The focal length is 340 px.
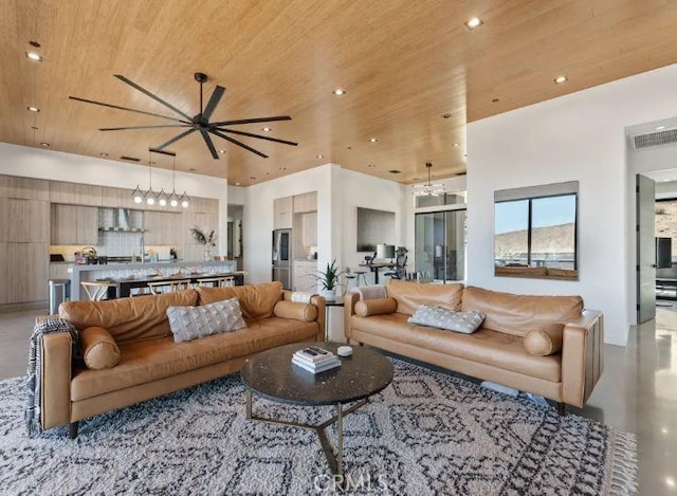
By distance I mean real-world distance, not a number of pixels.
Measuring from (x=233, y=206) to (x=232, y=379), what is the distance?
365 inches

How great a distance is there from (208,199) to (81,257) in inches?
148

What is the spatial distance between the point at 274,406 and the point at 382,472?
41.8 inches

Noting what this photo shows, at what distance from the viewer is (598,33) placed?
318cm

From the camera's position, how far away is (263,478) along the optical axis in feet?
6.09

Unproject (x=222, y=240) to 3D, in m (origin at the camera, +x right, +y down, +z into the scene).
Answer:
(-3.24, -0.21, 9.49)

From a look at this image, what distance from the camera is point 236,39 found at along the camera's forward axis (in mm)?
3299

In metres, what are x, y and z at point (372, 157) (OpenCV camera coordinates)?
(0.76, -2.02, 7.54)

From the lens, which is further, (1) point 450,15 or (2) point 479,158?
(2) point 479,158

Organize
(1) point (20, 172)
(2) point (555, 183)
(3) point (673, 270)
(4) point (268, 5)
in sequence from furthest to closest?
(3) point (673, 270), (1) point (20, 172), (2) point (555, 183), (4) point (268, 5)

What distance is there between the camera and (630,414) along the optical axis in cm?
262

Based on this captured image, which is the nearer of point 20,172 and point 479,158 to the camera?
point 479,158

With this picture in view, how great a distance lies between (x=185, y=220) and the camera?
9.05 meters

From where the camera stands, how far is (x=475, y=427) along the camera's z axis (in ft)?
7.84

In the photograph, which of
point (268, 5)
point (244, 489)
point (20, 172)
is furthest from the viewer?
point (20, 172)

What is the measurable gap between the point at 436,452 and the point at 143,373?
2.10 meters

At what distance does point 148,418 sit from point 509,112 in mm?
5768

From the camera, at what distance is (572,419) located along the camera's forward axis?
2521 millimetres

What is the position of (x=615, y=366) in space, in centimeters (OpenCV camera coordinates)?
(299, 128, 366)

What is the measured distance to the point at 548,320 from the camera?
311cm

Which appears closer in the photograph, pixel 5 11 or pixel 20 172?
pixel 5 11

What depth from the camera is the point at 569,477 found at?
6.21ft

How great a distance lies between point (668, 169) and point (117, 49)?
24.5ft
